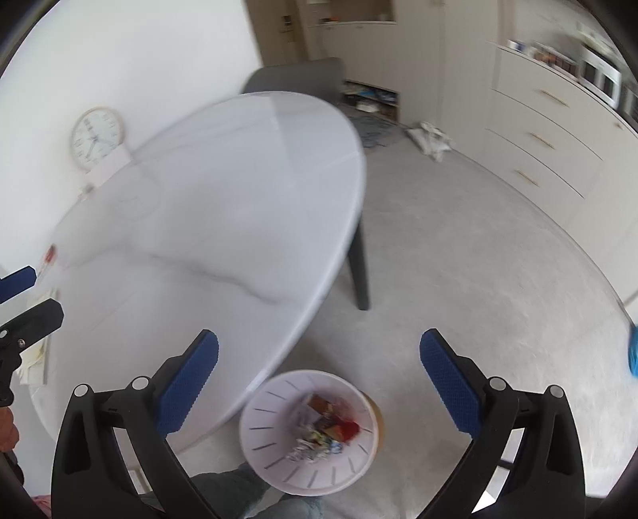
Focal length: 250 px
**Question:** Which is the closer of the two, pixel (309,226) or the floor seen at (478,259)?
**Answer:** Pixel (309,226), by the look of it.

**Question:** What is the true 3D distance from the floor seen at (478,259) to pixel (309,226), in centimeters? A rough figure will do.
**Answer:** Somewhere around 109 centimeters.

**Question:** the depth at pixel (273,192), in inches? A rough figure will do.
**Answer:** Maybe 14 inches.

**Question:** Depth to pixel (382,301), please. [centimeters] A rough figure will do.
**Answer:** Maybe 102 centimeters.

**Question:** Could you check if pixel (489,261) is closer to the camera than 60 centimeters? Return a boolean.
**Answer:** False

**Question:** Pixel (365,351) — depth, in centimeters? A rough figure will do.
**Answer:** Estimated at 91 centimeters.

